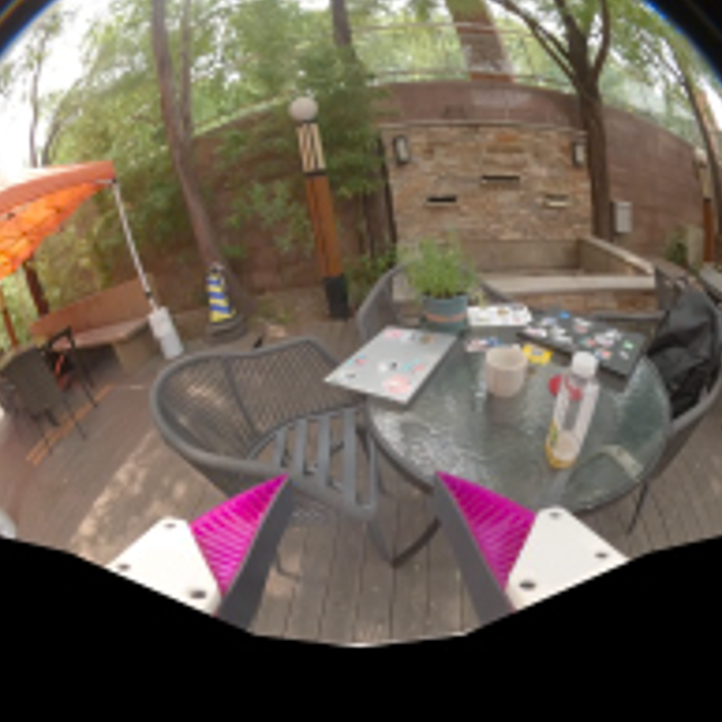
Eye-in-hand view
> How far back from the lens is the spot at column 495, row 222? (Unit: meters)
Approximately 3.290 m.
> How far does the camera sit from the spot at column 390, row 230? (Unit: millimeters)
About 3452 mm from the camera.
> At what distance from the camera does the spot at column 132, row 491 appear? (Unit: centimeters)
Close to 130.4 cm.
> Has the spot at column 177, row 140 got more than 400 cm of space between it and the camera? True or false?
false
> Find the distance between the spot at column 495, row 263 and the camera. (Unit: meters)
The depth is 3.511 m.
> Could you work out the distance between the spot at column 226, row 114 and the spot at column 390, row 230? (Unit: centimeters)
It comes to 226.6 cm.
